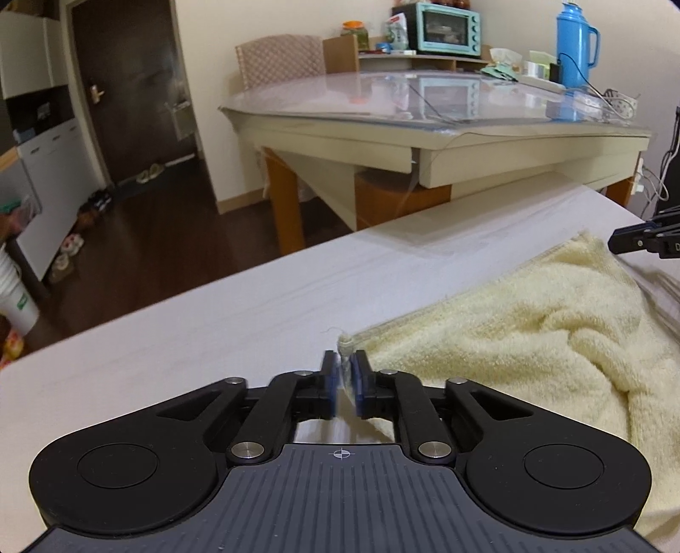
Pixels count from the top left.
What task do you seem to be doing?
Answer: Folding or spreading a towel
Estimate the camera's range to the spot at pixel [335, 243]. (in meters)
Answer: 0.286 m, roughly.
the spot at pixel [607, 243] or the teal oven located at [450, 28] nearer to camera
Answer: That would be the spot at pixel [607, 243].
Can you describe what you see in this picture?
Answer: Your black gripper holds the corner of a pale yellow towel on a white surface, while another gripper is at the towel's far corner and a table, a small oven and a dark door are in the background.
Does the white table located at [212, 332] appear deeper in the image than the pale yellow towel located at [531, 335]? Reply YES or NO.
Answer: YES
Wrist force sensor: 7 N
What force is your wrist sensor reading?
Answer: 7 N
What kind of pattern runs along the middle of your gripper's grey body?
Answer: Parallel ridges or stripes
